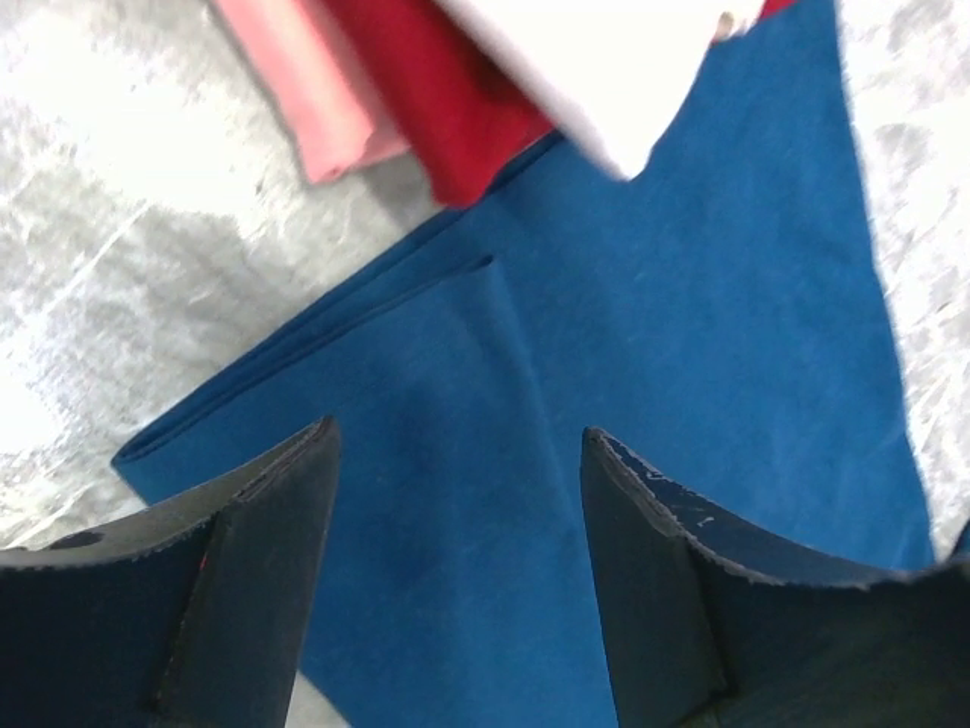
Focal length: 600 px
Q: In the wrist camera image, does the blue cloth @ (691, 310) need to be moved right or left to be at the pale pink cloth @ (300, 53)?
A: Left.
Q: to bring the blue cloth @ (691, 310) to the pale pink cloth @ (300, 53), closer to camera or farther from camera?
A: Closer.
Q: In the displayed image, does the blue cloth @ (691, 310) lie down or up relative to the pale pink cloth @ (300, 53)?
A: Down.
